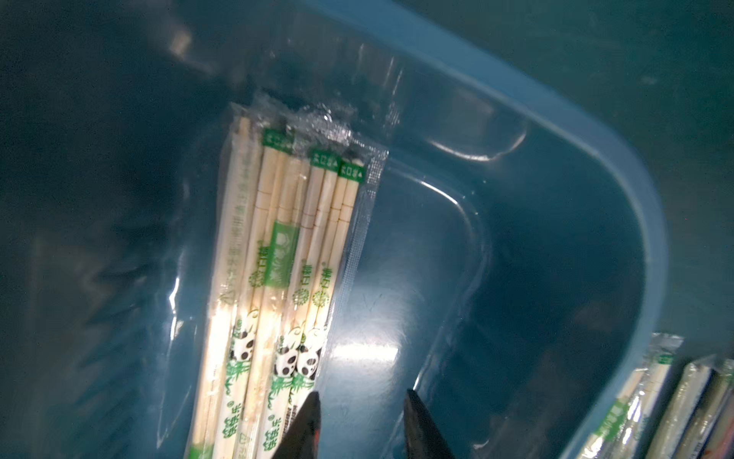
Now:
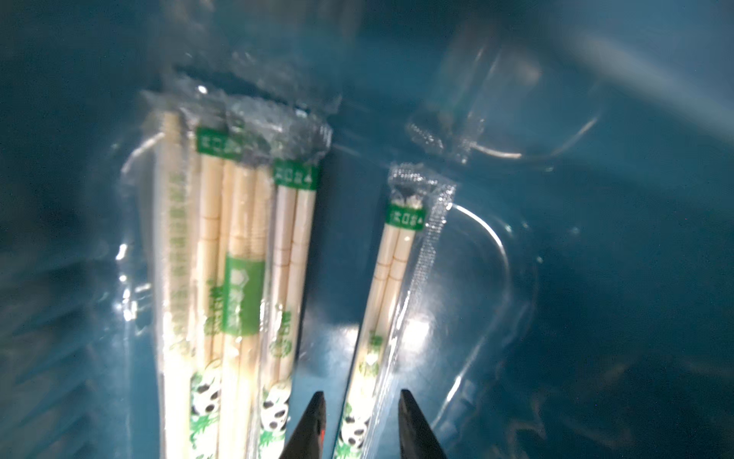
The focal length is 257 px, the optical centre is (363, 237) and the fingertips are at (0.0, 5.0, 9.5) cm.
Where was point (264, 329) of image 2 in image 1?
[291, 281]
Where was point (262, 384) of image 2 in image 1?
[282, 331]
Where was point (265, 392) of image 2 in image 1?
[282, 339]
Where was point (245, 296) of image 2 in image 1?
[285, 255]
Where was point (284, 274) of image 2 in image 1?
[309, 234]
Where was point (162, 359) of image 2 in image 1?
[213, 306]
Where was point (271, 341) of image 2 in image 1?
[294, 291]
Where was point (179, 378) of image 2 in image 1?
[223, 324]
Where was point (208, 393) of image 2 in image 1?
[245, 341]
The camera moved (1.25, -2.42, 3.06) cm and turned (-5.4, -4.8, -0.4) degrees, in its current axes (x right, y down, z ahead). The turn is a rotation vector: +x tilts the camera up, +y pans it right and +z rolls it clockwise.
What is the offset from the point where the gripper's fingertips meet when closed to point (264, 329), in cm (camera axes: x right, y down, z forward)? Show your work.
Same point in image 1: (291, 281)
Lens distortion: small
Corrected for the turn = (291, 281) rotated by (5.4, 4.8, 0.4) degrees = (314, 255)
Disparity in y = 255 - 329 = -74 px
Pixels from centre = 255 - 237 = 18 px
Depth = (focal length * move down - pixels from centre * move ahead) / disparity = (257 * (-2.42) - 18 * 3.06) / (-74) = (-621.94 - 55.08) / (-74) = -677.02 / (-74) = 9.1 cm
Right of the camera: about -3.5 cm
Down from the camera: about 3.1 cm
From the fingertips = (right, down, depth) - fingertips = (-3.5, 3.1, 9.1) - (0.0, 5.0, 9.5) = (-3.5, -1.9, -0.4) cm
Between the fingers? no
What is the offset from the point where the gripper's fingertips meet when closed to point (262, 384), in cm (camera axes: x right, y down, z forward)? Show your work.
Same point in image 1: (282, 331)
Lens distortion: small
Corrected for the turn = (282, 331) rotated by (5.4, 4.8, 0.4) degrees = (307, 302)
Disparity in y = 302 - 384 = -82 px
Pixels from centre = 302 - 237 = 65 px
Depth = (focal length * move down - pixels from centre * move ahead) / disparity = (257 * (-2.42) - 65 * 3.06) / (-82) = (-621.94 - 198.9) / (-82) = -820.84 / (-82) = 10.0 cm
Right of the camera: about -3.9 cm
Down from the camera: about 5.4 cm
From the fingertips = (right, down, depth) - fingertips = (-3.9, 5.4, 10.0) - (0.0, 5.0, 9.5) = (-3.9, 0.4, 0.5) cm
Between the fingers? maybe
